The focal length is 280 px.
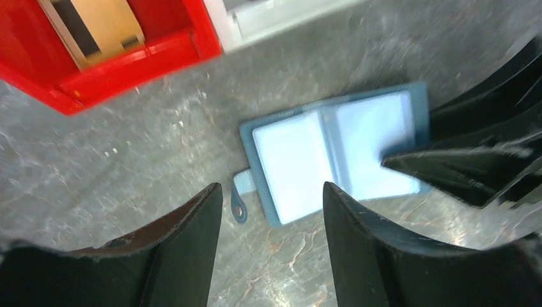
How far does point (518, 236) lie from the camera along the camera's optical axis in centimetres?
32.3

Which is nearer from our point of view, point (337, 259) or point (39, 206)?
point (337, 259)

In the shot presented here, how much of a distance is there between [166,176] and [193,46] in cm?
11.8

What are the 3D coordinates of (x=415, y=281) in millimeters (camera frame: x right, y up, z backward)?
(26, -24, -52)

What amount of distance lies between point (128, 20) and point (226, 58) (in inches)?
2.95

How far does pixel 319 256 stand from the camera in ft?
0.95

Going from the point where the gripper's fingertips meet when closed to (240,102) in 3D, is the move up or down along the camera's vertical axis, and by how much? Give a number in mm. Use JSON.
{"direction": "up", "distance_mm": 63}

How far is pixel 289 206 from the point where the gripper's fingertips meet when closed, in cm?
11.5

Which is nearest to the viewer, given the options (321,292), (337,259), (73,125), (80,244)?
(337,259)

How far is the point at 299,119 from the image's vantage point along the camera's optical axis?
9.60 inches

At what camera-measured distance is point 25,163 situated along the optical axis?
225mm

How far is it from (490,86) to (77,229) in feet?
1.17

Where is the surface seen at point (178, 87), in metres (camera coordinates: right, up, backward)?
(-0.080, 0.055, -0.226)

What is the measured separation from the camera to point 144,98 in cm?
22.5

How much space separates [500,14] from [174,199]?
0.34 metres

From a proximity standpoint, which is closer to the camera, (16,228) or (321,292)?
(16,228)

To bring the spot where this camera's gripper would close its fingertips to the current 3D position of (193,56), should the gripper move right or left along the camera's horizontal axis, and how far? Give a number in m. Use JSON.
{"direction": "left", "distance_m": 0.055}

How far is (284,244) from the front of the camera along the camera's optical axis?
28.1 centimetres

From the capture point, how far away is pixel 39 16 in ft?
0.62

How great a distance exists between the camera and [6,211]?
9.19 inches

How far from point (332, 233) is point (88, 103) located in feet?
0.60

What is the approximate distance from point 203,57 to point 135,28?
0.06 meters

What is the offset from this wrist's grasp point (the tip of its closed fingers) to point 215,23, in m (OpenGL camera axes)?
(-0.035, 0.100, -0.022)

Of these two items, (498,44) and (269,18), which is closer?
(269,18)

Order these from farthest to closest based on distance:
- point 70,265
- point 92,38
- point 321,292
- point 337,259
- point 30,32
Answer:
1. point 321,292
2. point 92,38
3. point 30,32
4. point 337,259
5. point 70,265

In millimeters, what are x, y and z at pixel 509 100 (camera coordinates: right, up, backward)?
(164, 38, -192)

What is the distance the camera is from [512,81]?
0.602 ft
